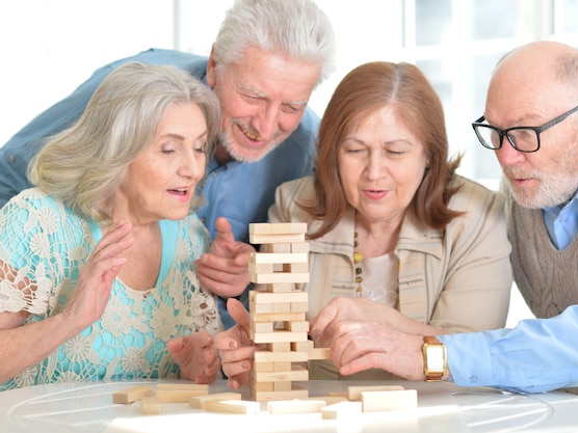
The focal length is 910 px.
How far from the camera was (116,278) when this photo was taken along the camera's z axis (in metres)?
2.63

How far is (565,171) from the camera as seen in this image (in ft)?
8.63

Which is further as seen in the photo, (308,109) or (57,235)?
(308,109)

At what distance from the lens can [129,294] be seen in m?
2.62

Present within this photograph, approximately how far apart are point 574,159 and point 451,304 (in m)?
0.55

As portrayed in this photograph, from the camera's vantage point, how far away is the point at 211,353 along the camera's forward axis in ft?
8.20

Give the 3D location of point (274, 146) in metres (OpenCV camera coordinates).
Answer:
(-0.05, -0.25, 3.22)

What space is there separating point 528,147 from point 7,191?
1979 mm

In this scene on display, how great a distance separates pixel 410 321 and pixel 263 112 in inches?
36.5

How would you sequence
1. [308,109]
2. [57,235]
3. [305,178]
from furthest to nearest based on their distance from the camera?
[308,109] > [305,178] > [57,235]

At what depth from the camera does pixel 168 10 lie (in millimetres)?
6910

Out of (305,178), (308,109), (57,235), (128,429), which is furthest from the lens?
(308,109)

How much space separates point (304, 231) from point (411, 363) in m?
0.41

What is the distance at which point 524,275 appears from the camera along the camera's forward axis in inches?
116

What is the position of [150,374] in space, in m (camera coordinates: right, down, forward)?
(-0.40, 0.45, 2.64)

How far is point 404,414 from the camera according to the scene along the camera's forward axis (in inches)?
80.2

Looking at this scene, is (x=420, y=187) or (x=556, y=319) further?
(x=420, y=187)

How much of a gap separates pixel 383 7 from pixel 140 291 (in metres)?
3.92

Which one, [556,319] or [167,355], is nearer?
[556,319]

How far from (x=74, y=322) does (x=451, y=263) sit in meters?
1.15

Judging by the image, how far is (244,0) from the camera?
3.09 metres

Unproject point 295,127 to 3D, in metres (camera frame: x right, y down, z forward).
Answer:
(0.02, -0.31, 3.16)

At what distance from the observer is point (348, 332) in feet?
7.28
